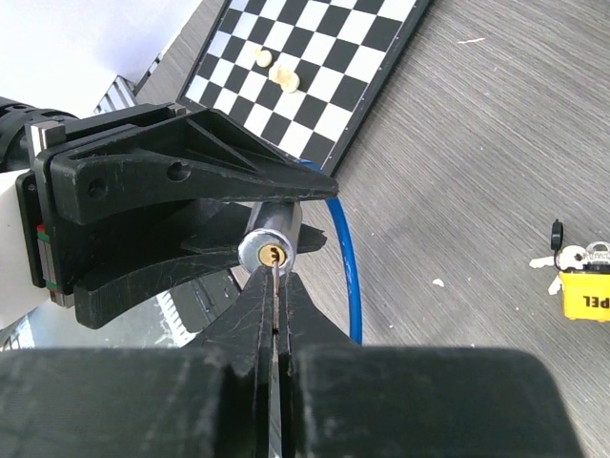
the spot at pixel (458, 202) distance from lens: 15.6 in
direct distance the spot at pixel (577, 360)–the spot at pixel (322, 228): 10.3 in
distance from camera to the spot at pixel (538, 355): 13.4 in
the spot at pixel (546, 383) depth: 1.3 in
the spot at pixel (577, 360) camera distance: 12.9 in
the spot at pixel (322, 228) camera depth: 18.5 in
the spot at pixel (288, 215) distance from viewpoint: 7.4 in
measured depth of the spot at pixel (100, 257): 6.7 in
